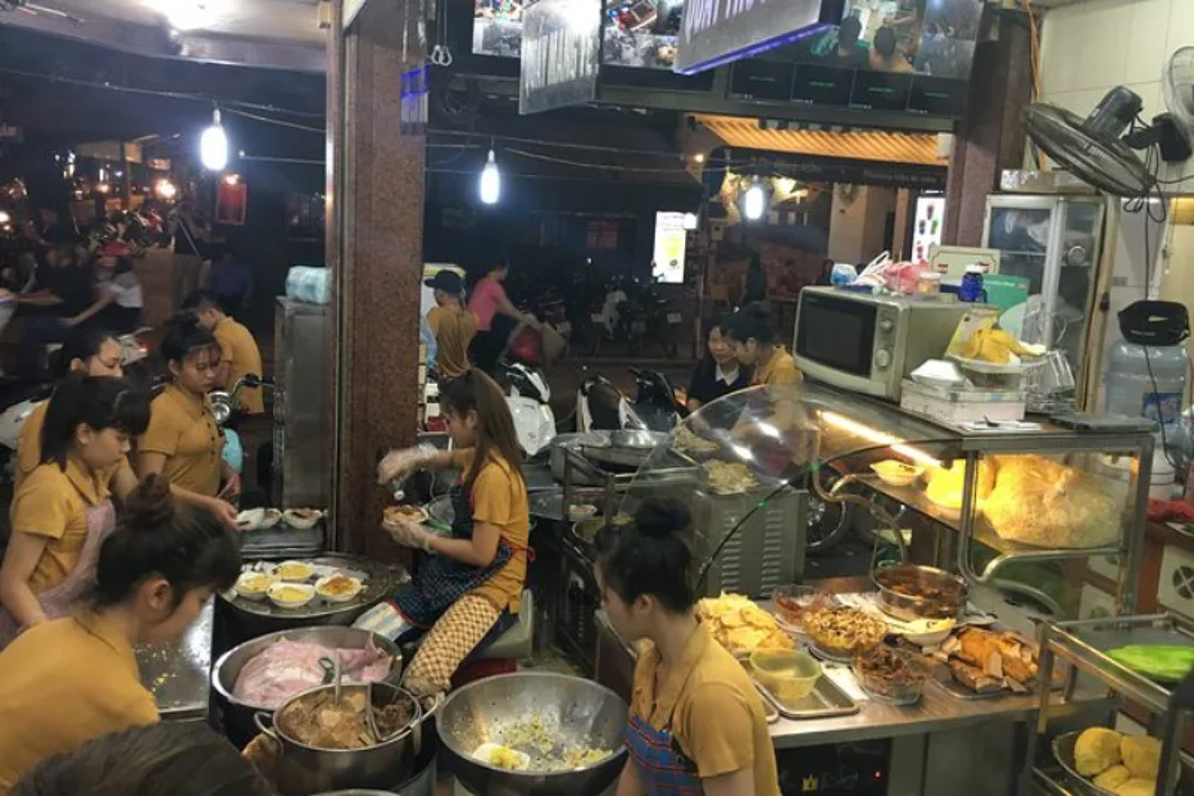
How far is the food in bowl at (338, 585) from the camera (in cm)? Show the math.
Opposite edges: (314, 586), (363, 586)
Real size ≈ 22.9 cm
Size in pixels = 363 - 314 = 49 px
Focal length ≈ 1000 px
Depth = focal length · real size / size in pixels = 1000 · 22.9 / 49 = 467.3 cm
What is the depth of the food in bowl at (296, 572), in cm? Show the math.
Opposite edges: (274, 570), (313, 573)
Real size ≈ 18.8 cm
Size in pixels = √((313 - 274)² + (573 - 570)²) = 39 px
Depth = focal length · real size / size in pixels = 1000 · 18.8 / 39 = 482.1 cm
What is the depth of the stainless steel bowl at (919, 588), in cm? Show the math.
Opposite edges: (877, 591), (967, 591)
Real size ≈ 36.0 cm
Size in pixels = 967 - 877 = 90 px
Depth = focal length · real size / size in pixels = 1000 · 36.0 / 90 = 400.0 cm
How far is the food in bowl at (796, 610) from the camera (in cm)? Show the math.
Opposite edges: (783, 626), (825, 590)
Real size ≈ 22.3 cm
Size in pixels = √((825 - 783)² + (626 - 590)²) = 55 px
Depth = focal length · real size / size in pixels = 1000 · 22.3 / 55 = 405.5 cm
